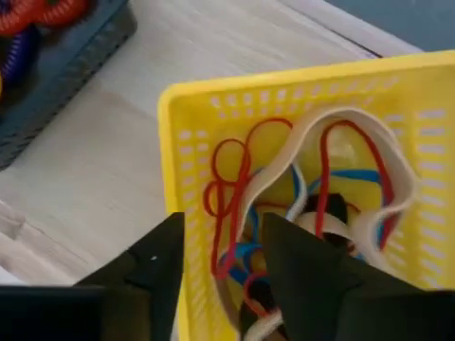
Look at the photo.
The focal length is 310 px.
With respect to the gripper, is the yellow slotted plastic basket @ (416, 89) located on the left or on the right? Answer in a sentence.
Answer:
The lateral correction needed for the yellow slotted plastic basket is to the right.
What is the remaining forward travel for the fingers to reach the yellow slotted plastic basket? Give it in cm. Answer in a sentence.
Answer:
Looking down the gripper's axis, the fingertips are behind the yellow slotted plastic basket by 4.2 cm.
